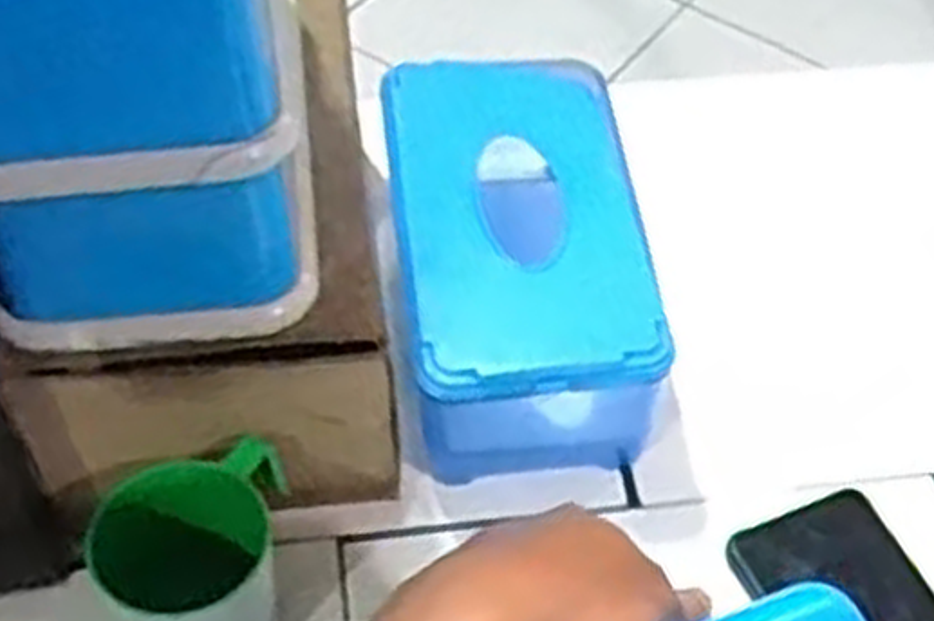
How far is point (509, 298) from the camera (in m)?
0.66
